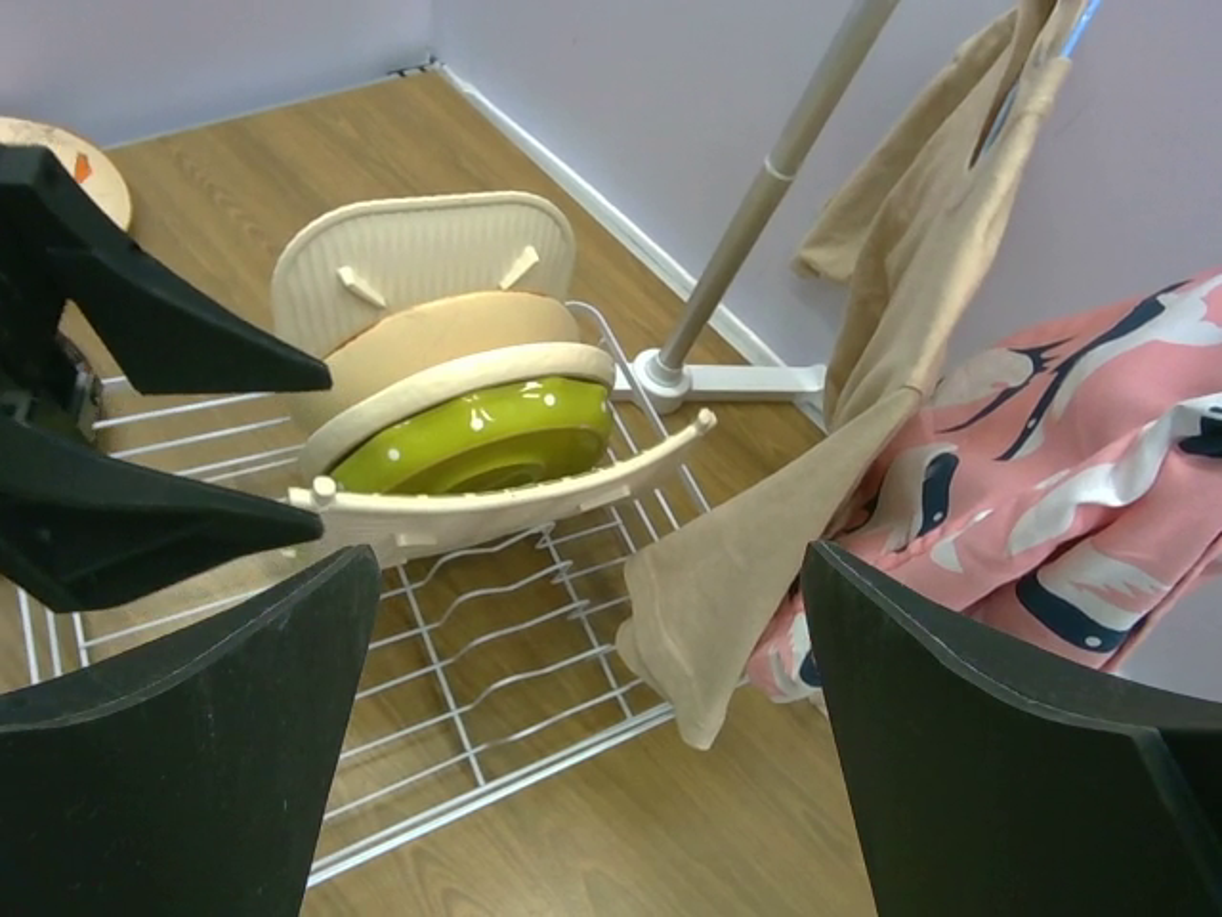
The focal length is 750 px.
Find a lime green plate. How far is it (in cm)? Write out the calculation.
Position in the image: (520, 434)
Endpoints: (330, 472), (611, 415)
Apparent span = √((611 - 330)² + (472 - 415)²) = 287 px
True span ≈ 16.9 cm
Depth = focal length · true span / apparent span = 750 · 16.9 / 287 = 44.2 cm
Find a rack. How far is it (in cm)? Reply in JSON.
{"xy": [493, 682], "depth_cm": 51.8}
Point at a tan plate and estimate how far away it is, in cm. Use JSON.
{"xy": [86, 163], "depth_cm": 63.9}
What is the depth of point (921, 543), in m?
0.25
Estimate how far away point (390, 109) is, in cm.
82.2
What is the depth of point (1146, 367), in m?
0.23
